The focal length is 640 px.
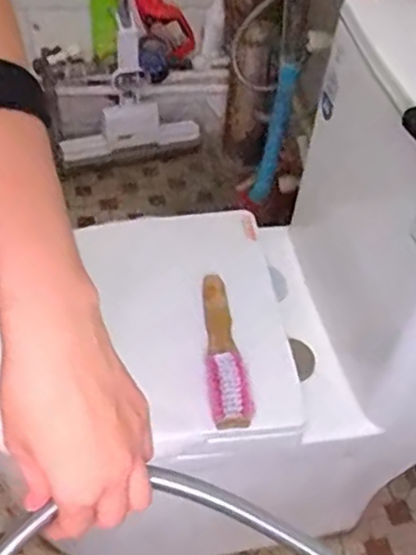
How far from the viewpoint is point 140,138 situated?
1675 mm

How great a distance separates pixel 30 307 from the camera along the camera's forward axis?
1.021ft

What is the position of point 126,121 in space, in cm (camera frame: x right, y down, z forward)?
(-19.8, -37.9, 163.8)

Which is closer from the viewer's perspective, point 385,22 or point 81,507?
point 81,507

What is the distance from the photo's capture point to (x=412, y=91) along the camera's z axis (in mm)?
630

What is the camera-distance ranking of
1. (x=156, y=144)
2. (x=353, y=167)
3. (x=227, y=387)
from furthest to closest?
(x=156, y=144), (x=353, y=167), (x=227, y=387)

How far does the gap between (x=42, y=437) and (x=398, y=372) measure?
777 mm

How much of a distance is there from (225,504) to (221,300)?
0.443 m

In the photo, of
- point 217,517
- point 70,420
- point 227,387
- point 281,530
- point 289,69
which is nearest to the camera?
point 70,420

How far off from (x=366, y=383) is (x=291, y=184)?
515 mm

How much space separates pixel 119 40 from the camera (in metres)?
1.530

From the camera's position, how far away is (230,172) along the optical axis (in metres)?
1.701

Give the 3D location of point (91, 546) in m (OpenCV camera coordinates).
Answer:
(-0.190, 0.438, 1.008)

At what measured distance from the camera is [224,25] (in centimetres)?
155.0

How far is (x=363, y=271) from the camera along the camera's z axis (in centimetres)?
97.9

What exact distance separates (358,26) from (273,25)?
72.0 centimetres

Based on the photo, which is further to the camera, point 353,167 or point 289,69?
point 289,69

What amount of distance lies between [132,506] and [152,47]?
1.385 m

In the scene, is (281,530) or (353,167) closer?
(281,530)

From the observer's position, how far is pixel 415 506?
1.094 metres

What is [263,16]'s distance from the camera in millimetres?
1426

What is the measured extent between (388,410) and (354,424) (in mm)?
266

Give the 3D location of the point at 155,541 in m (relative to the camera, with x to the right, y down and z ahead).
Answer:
(-0.087, 0.434, 1.018)
